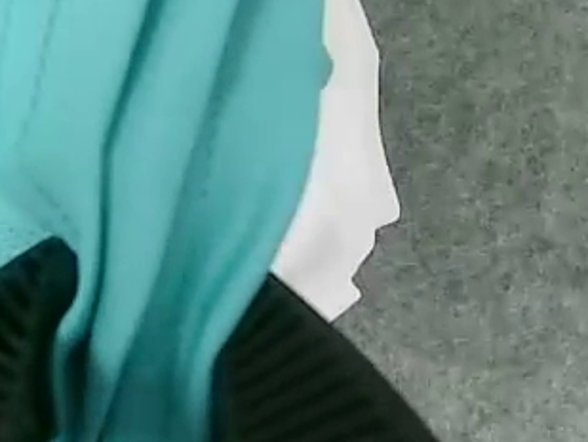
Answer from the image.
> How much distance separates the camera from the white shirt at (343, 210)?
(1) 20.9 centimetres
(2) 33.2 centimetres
(1)
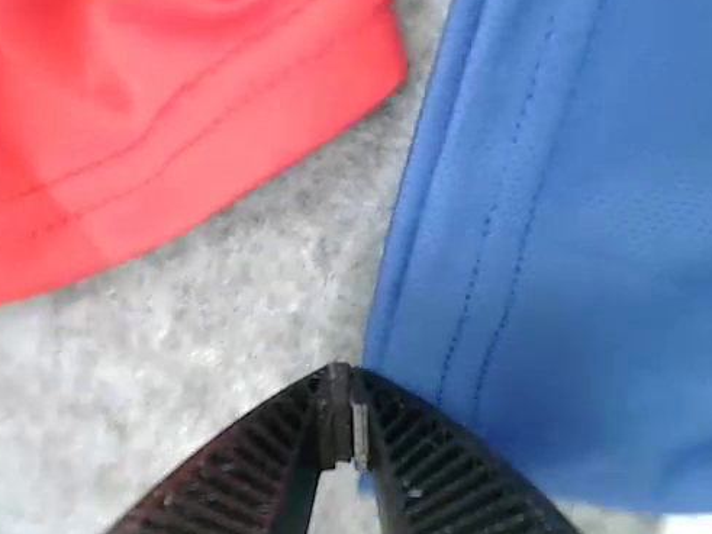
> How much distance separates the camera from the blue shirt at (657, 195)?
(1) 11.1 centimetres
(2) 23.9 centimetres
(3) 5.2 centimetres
(1)
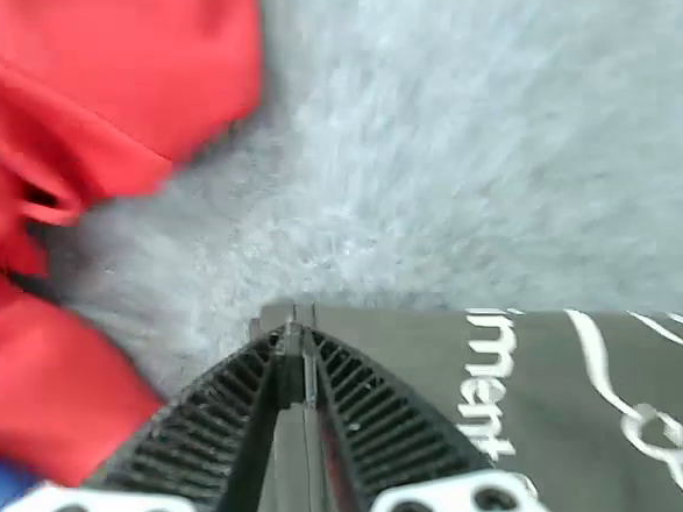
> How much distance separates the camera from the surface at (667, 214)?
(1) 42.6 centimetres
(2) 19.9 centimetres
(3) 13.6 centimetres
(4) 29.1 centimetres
(2)
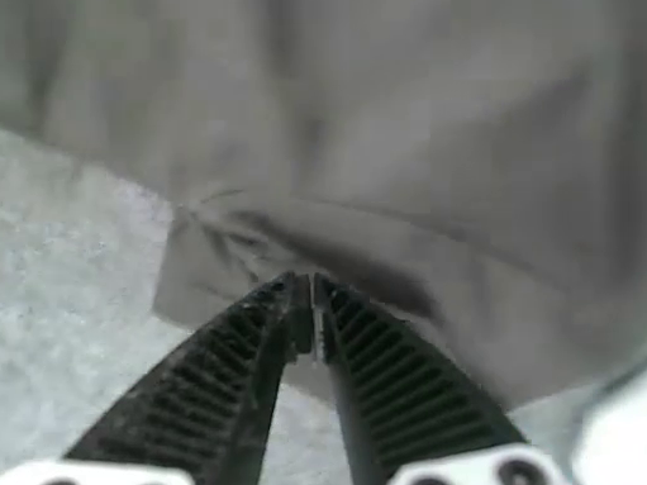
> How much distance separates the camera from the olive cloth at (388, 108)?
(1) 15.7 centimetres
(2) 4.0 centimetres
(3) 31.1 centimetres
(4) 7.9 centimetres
(1)
